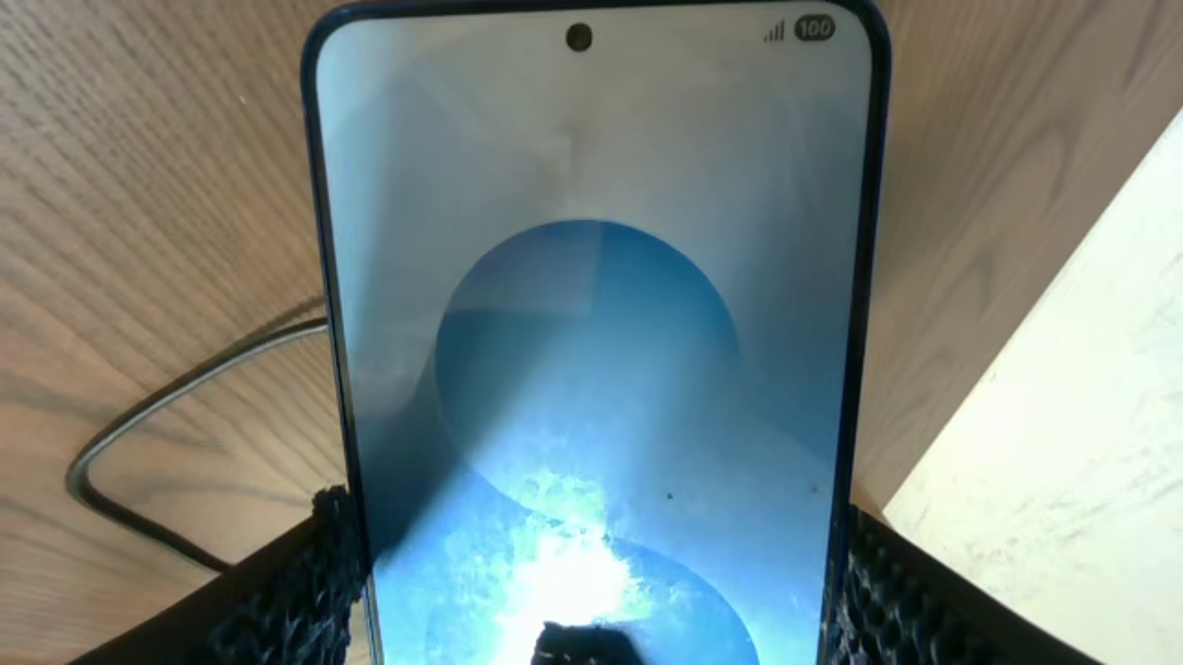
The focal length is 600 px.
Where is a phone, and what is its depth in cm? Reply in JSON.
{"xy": [597, 163], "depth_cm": 7.1}
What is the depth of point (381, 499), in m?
0.088
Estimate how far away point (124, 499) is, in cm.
25.6
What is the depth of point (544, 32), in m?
0.067
